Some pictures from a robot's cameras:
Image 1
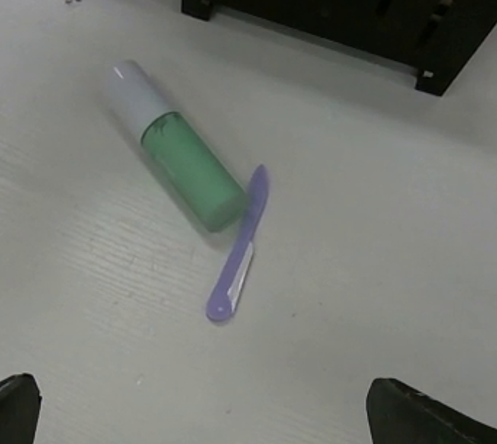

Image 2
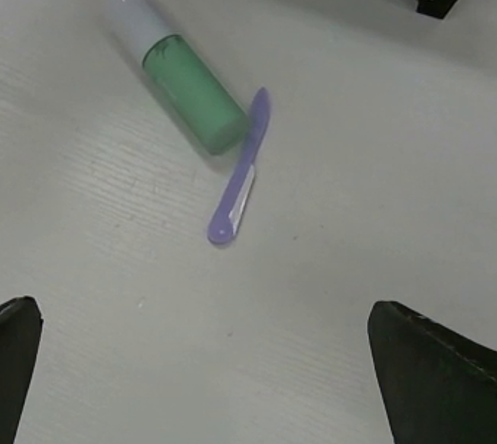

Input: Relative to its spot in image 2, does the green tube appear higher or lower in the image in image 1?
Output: Lower
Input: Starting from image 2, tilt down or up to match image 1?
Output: Up
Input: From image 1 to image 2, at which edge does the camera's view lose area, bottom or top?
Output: Top
